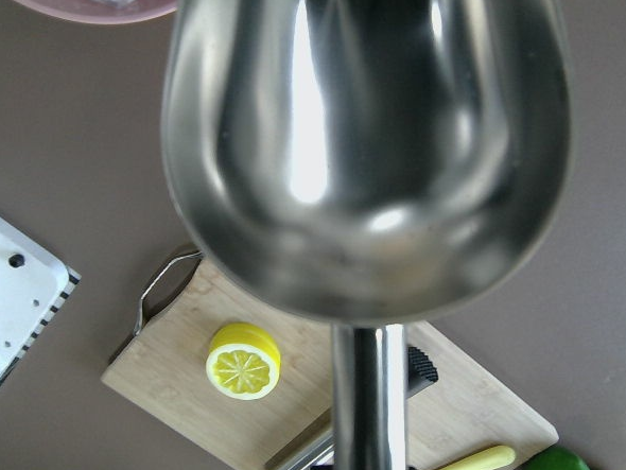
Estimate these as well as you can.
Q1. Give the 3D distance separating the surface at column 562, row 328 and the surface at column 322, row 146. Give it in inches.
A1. ~13.6 in

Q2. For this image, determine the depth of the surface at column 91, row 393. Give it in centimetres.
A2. ~46.9 cm

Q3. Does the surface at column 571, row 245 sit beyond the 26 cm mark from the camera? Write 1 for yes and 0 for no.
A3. 1

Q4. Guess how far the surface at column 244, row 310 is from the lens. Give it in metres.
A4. ~0.394 m

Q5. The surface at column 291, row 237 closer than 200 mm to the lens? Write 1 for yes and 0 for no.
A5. 1

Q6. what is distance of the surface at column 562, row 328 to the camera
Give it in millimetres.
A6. ~390 mm

